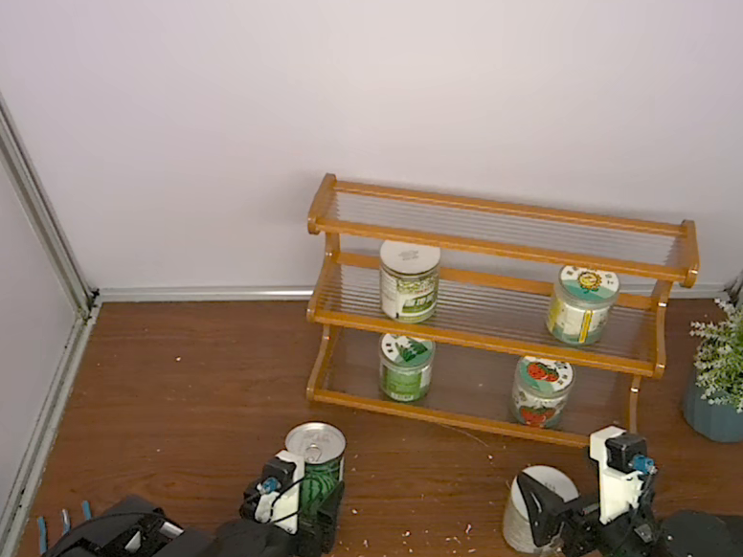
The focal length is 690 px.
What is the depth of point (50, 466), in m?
1.030
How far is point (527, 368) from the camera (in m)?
0.996
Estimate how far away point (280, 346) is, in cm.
115.1
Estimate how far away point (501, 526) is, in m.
0.941
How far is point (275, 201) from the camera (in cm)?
91.6
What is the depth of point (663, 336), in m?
0.945
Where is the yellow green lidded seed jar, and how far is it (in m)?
(583, 303), 0.906 m
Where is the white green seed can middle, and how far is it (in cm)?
(409, 270), 91.9 cm
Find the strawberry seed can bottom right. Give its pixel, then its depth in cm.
(539, 399), 98.5 cm
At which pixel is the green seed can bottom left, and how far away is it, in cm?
(406, 363), 101.2 cm
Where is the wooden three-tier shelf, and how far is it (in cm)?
(502, 319), 99.0 cm
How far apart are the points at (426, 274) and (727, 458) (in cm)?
53.0
